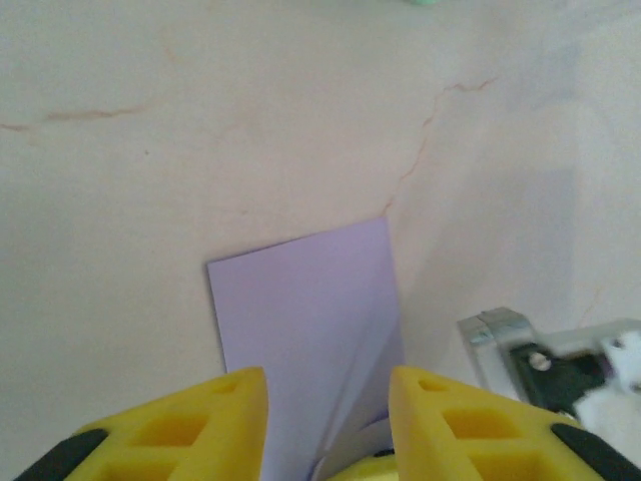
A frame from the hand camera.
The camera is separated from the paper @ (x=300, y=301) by 170 millimeters.
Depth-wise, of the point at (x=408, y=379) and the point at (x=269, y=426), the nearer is the point at (x=408, y=379).
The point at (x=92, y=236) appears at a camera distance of 121 millimeters.
